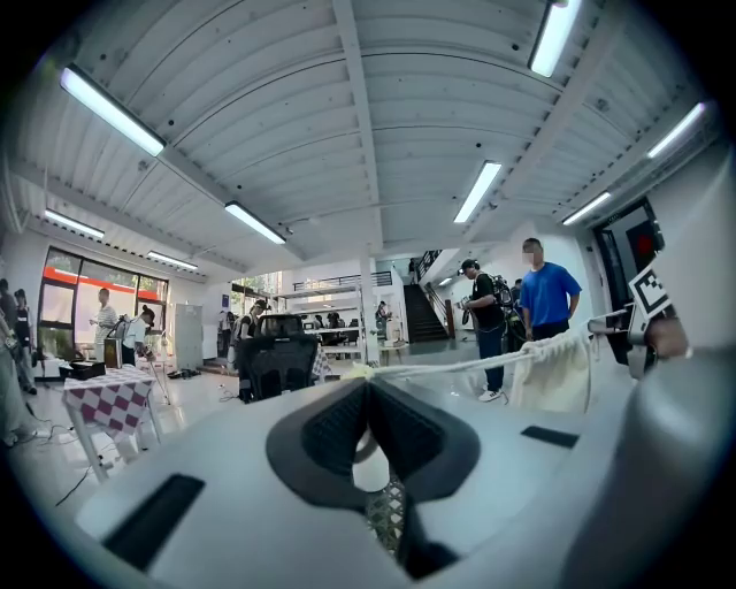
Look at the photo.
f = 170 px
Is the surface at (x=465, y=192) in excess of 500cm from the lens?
No
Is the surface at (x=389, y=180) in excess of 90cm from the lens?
Yes
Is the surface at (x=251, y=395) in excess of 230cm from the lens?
No
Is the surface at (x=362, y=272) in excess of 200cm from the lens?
Yes
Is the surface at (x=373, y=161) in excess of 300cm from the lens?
No
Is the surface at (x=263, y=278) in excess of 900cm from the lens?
No
